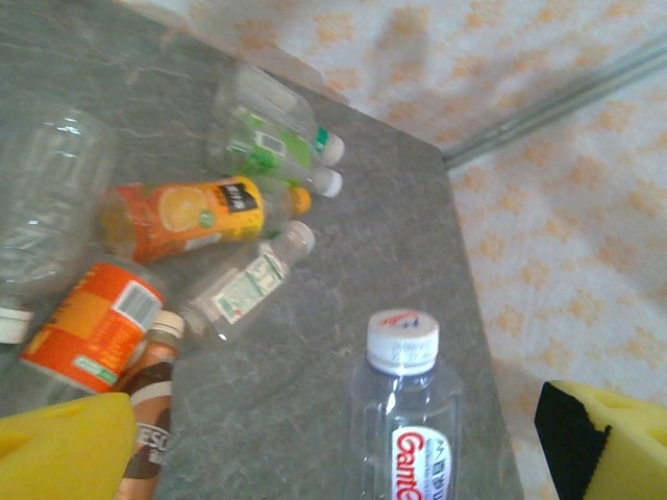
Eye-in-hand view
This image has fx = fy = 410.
Is the brown-labelled bottle @ (147, 379) most distant from the left or right edge of the photo?
Answer: right
In the camera view, is neither 'the gripper is left of the brown-labelled bottle @ (147, 379)' nor 'the brown-labelled bottle @ (147, 379) is right of the gripper' false?
Answer: no
